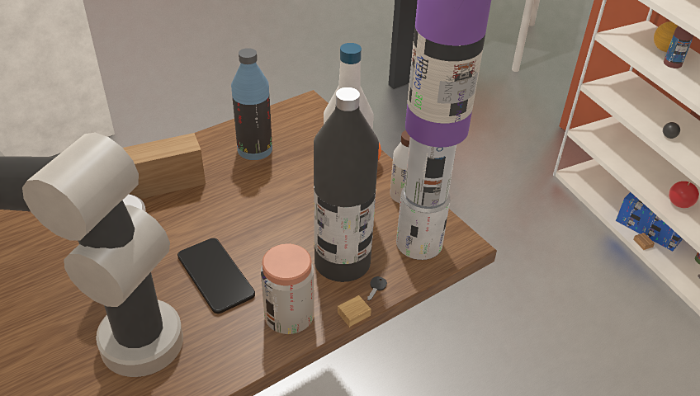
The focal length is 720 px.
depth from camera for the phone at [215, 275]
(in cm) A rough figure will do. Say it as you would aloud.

one hundred nine centimetres

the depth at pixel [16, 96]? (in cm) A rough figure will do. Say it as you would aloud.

two hundred twelve centimetres

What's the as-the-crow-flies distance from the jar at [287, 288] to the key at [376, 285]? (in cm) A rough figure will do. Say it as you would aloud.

eighteen centimetres

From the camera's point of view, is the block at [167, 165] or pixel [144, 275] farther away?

the block at [167, 165]

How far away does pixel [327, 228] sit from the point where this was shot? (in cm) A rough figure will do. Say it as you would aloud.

one hundred three centimetres

